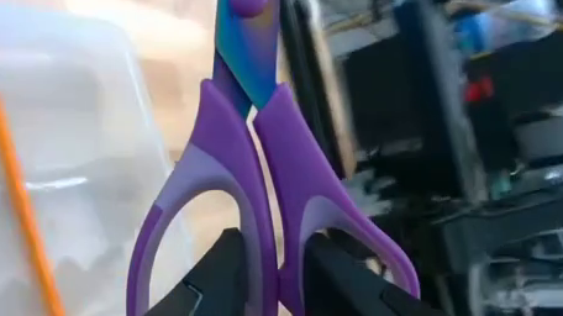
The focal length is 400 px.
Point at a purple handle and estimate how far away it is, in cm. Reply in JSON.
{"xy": [316, 205], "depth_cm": 9.9}
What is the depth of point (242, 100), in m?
0.099
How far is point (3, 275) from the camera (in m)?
0.192
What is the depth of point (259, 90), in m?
0.098
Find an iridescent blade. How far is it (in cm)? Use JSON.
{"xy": [246, 35], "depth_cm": 9.6}
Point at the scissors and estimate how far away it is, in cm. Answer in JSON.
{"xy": [217, 164], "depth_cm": 10.1}
